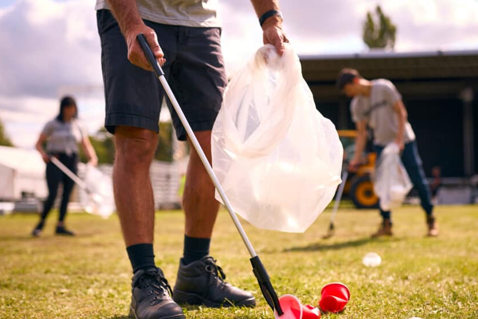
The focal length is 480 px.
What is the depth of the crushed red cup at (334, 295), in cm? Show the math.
Endpoints: (320, 297), (350, 297)
Real size ≈ 12.3 cm
Apparent size = 350 − 320 = 30 px
Distance = focal length × real size ÷ apparent size = 480 × 12.3 ÷ 30 = 196.8 cm
